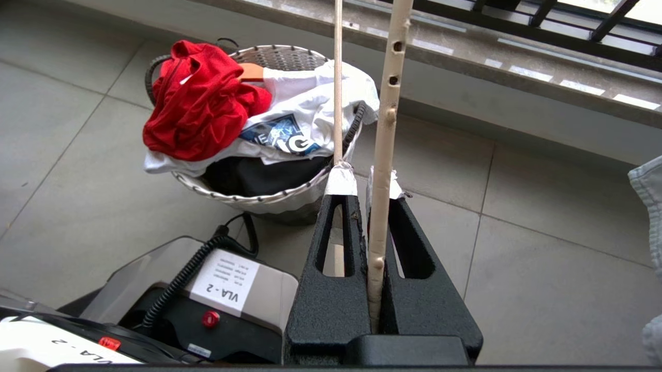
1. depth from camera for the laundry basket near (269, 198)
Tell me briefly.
The camera is 0.570 m from the laundry basket near (269, 198).
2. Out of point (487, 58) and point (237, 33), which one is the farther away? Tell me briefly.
Point (237, 33), I'd say.
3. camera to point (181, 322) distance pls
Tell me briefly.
Its depth is about 0.593 m.
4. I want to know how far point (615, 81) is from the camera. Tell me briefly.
The camera is 0.734 m from point (615, 81).
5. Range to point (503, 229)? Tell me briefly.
About 0.895 m.
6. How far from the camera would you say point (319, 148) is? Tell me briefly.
I'd say 0.603 m.
